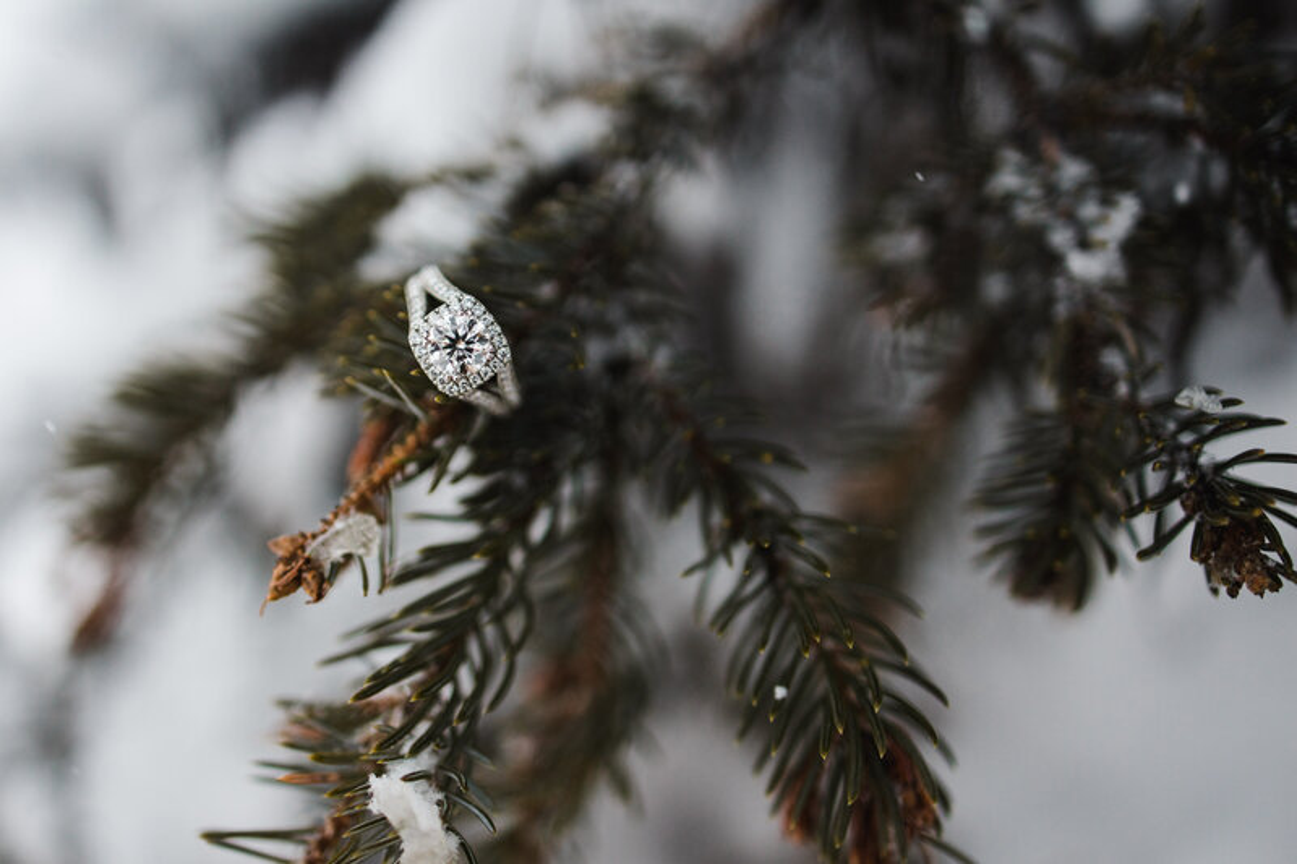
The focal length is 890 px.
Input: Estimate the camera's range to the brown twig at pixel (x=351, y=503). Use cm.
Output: 10.4
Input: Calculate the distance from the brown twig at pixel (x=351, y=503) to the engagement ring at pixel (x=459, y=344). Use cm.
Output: 2.2
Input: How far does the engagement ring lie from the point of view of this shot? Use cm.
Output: 10.6
